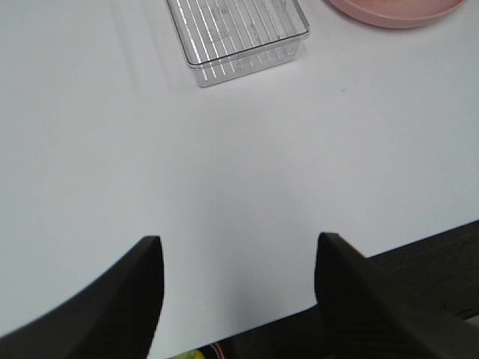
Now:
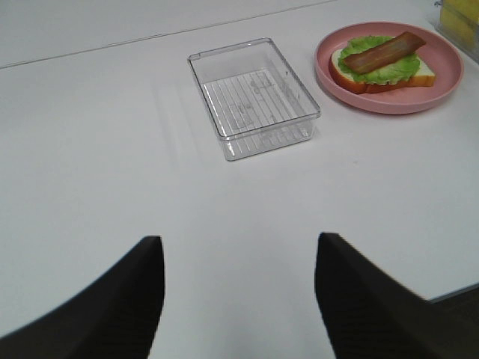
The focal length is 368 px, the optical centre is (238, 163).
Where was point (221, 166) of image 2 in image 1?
[190, 95]
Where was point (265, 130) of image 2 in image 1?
[244, 55]
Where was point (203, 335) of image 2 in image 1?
[180, 285]
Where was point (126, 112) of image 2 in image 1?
[73, 15]
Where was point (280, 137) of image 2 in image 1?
[261, 59]
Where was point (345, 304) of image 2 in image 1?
on the gripper
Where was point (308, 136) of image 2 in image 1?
[295, 55]
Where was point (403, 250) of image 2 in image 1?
[382, 195]
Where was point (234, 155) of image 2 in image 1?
[207, 81]
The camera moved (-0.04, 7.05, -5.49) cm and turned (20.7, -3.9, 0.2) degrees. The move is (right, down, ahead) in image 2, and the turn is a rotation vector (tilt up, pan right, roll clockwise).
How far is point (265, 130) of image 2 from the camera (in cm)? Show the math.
Same point in image 1: (244, 55)
Lens distortion: small
Without the rotation = (244, 55) rotated by (-20.7, 3.9, -0.2) degrees = (269, 191)
Shift in y = 191 - 130 = 61 px
Pixels from centre = 191 - 163 = 28 px
Depth = (focal length × move down - pixels from centre × move ahead) / shift = (368 × 7.05 - 28 × (-5.49)) / 61 = (2594.4 - (-153.72)) / 61 = 2748.12 / 61 = 45.1 cm
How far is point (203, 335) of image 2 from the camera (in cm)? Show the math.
Same point in image 1: (180, 285)
Lens distortion: small
Without the rotation = (180, 285) rotated by (-20.7, 3.9, -0.2) degrees = (197, 459)
Shift in y = 459 - 335 = 124 px
Pixels from centre = 459 - 163 = 296 px
Depth = (focal length × move down - pixels from centre × move ahead) / shift = (368 × 7.05 - 296 × (-5.49)) / 124 = (2594.4 - (-1625.04)) / 124 = 4219.44 / 124 = 34.0 cm
